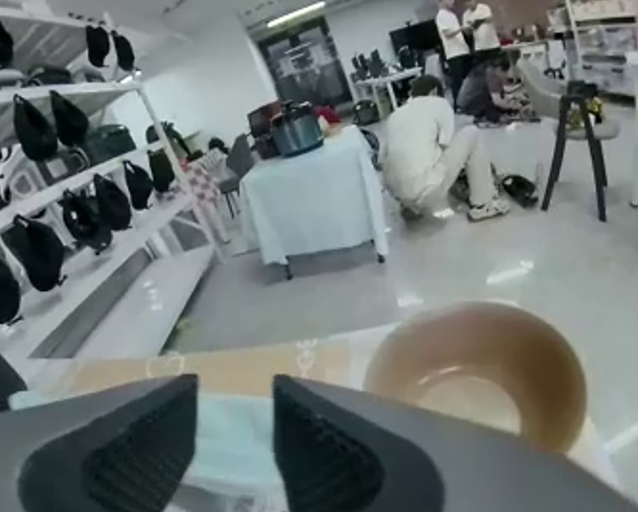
Q: The point at (219,41) or the point at (181,330): which one is nearer the camera?
A: point at (181,330)
Q: Quick one: depth of the point at (45,273), in meters? Digits only.
A: 0.64
Q: how far the point at (397,275) from the point at (23,135)
Give it in meters. Digits only.
A: 1.76
Q: Find the distance between the point at (296,303) and the camera. Give it in meters. Digits only.
A: 1.53
Q: Work out how far the point at (453,150) is from the camera's viewpoint. Give it in meters. Digits only.
A: 1.54
Q: Tell me how far into the scene the point at (23,135) sits, measured from the camera. Give it in meters. Digits only.
A: 0.61
Q: How distant is the point at (219,41) from the point at (45,273), in meters? Digits only.
A: 5.16
Q: What is the distance between the point at (453,150) and the point at (181,330), measured point to point, in meters? Digits only.
A: 1.84
